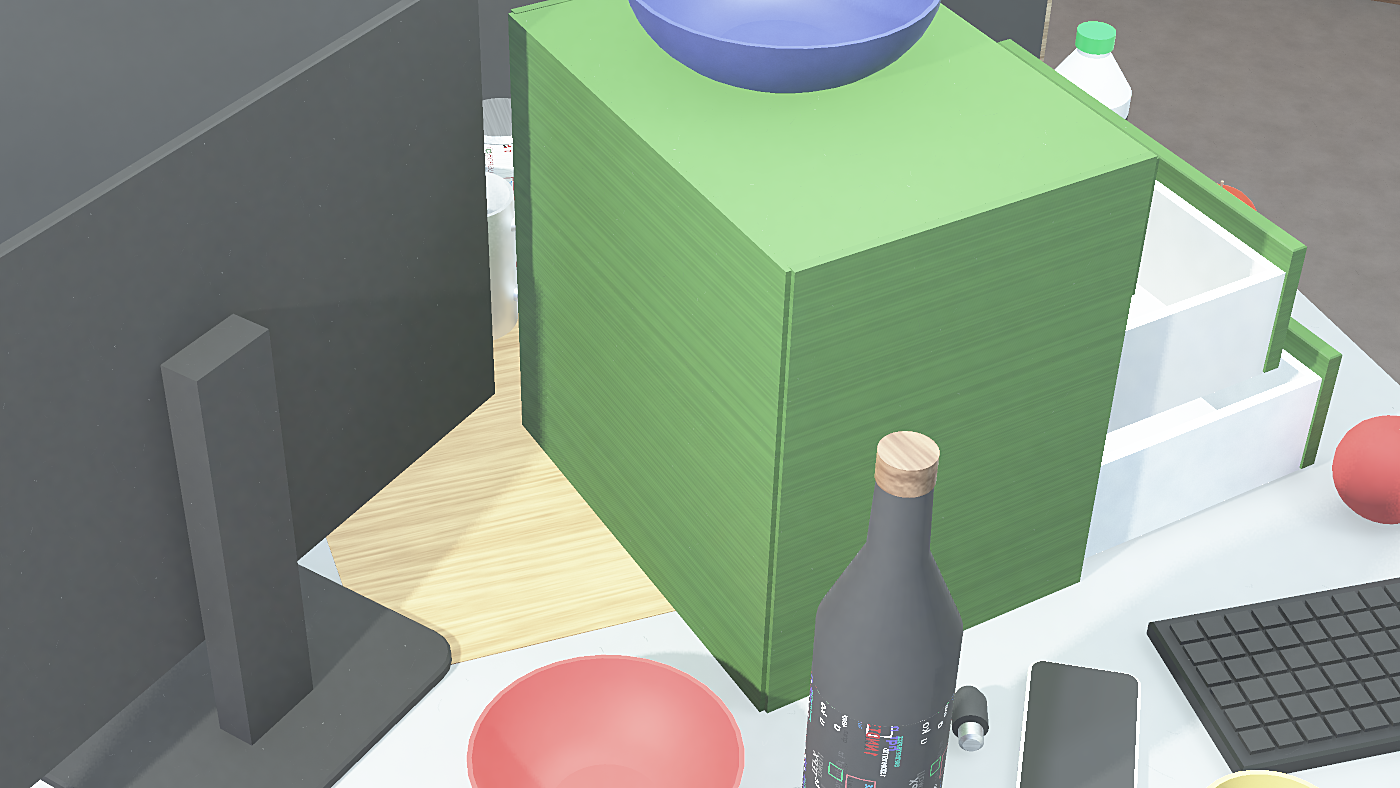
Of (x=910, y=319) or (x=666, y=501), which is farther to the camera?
(x=666, y=501)

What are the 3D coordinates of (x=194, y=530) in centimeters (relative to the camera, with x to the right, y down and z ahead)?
(-27.6, 7.5, 115.8)

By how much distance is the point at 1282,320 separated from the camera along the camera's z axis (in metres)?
1.36

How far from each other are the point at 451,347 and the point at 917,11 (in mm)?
356

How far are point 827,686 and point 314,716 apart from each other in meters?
0.35

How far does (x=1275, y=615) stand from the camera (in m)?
1.35

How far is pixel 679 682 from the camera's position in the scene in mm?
1251

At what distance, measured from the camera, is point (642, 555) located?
138.3 cm

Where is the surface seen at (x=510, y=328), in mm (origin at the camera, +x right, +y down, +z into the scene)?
(-143, -49, 1596)

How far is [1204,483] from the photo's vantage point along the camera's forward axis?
4.682 feet

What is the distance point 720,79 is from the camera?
1209mm

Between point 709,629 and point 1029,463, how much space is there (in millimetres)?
223

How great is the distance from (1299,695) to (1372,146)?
2.54 m

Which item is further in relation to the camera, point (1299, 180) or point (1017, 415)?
point (1299, 180)

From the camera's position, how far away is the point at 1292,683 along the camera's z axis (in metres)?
1.30

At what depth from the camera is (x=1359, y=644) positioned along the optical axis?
133.0 centimetres

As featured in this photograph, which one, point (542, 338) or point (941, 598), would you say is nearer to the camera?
point (941, 598)
